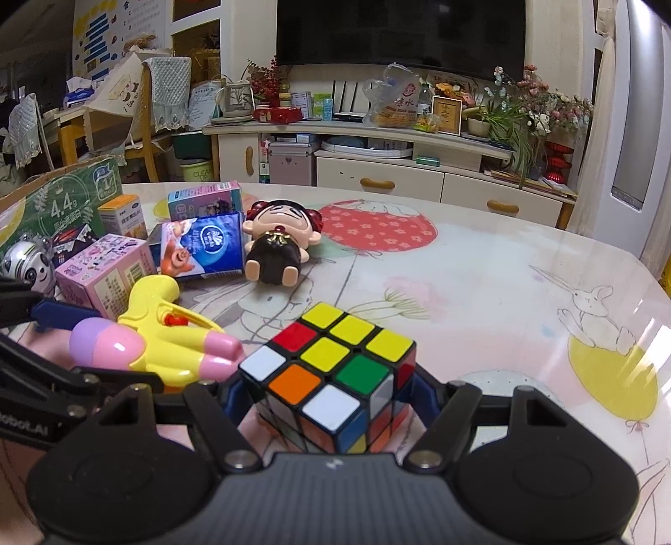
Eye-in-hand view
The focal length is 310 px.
The scene depth at the spot at (107, 271) is 7.2 inches.
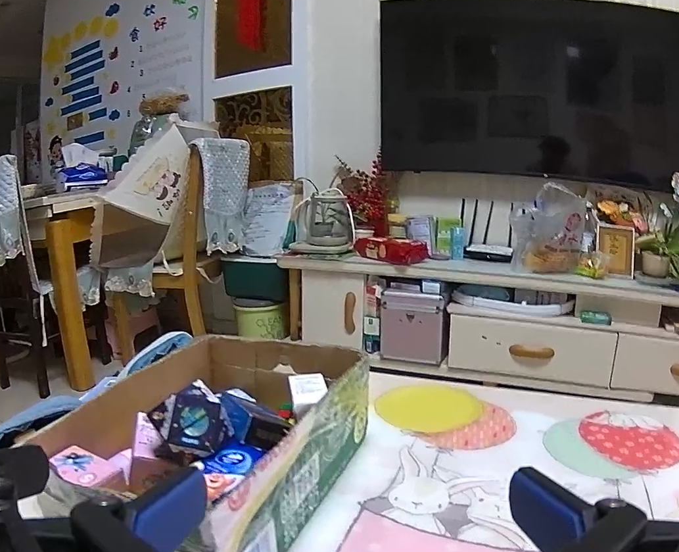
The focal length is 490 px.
The scene depth at the spot at (495, 166) is 62.1 inches.
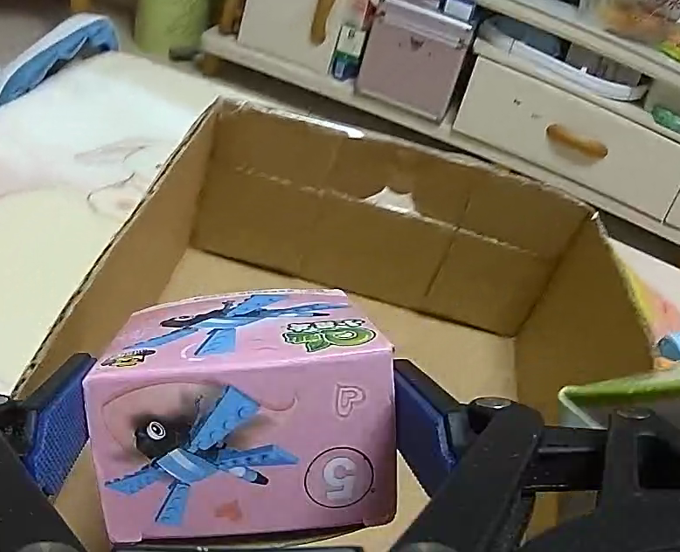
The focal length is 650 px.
The scene depth at the spot at (537, 43) is 48.7 inches.
